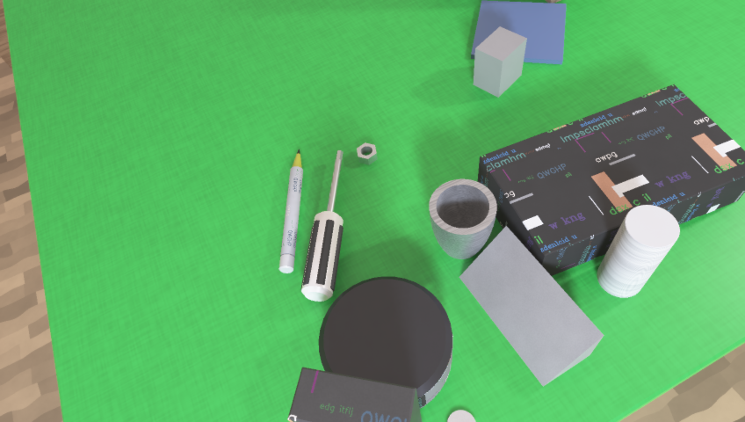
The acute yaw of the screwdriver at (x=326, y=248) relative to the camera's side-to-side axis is 85 deg.
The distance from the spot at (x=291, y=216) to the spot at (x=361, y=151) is 8.6 cm.
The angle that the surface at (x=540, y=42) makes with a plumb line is 90 deg.
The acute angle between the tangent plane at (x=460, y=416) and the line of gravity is 90 deg.
